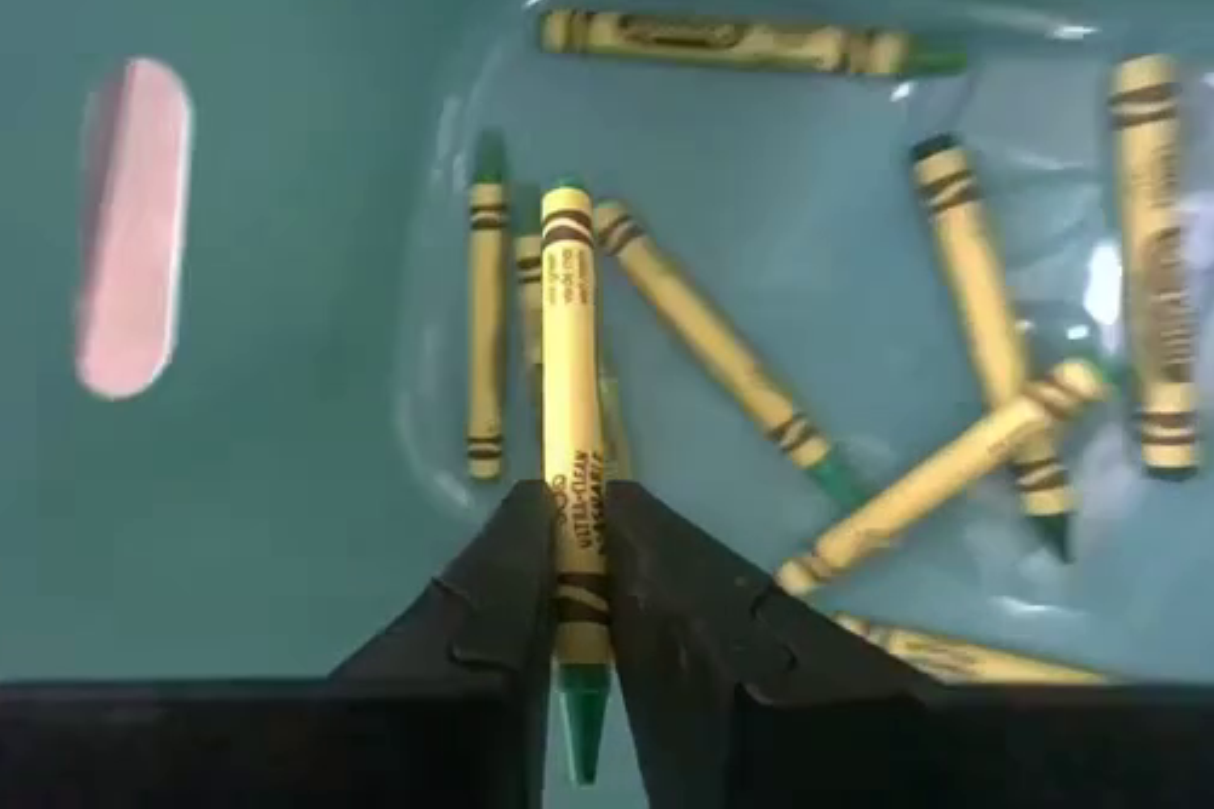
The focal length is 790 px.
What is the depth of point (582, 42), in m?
0.18
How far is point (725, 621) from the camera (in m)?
0.07
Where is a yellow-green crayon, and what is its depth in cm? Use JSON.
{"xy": [747, 44], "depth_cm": 16.9}
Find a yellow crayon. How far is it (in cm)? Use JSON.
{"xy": [1144, 110], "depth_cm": 14.4}
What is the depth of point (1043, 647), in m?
0.17
